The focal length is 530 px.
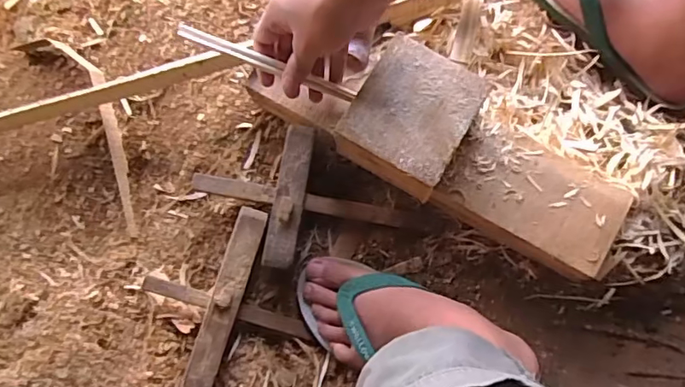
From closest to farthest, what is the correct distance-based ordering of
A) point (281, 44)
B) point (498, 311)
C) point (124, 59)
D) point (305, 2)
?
point (305, 2) < point (281, 44) < point (498, 311) < point (124, 59)

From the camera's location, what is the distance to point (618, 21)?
1.859 ft

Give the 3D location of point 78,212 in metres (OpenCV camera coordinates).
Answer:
(-0.301, 0.021, 0.618)

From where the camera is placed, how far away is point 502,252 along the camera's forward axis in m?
0.571

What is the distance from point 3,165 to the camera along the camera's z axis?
635 mm

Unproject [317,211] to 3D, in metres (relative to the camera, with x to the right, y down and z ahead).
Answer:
(-0.026, 0.019, 0.572)

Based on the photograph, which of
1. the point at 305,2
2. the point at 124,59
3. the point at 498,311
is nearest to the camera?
the point at 305,2

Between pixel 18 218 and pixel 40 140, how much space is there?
93 mm

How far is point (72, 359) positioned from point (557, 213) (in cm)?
51.8

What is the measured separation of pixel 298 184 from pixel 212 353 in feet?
0.611

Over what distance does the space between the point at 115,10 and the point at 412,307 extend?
493mm

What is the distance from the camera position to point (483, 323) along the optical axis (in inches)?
20.28

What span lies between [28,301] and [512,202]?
1.728ft

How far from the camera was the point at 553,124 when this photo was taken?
1.841 feet

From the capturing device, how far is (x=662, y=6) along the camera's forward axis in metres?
0.524

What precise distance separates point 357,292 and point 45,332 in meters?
0.336

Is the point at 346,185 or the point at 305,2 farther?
the point at 346,185

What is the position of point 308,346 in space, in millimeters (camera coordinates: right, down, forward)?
(-36, 164, 573)

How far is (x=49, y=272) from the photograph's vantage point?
0.602 meters

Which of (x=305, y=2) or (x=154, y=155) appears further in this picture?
(x=154, y=155)

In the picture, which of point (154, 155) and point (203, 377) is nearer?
point (203, 377)

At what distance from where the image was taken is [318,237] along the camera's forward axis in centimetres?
58.6

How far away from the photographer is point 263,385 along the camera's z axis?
55.5 centimetres
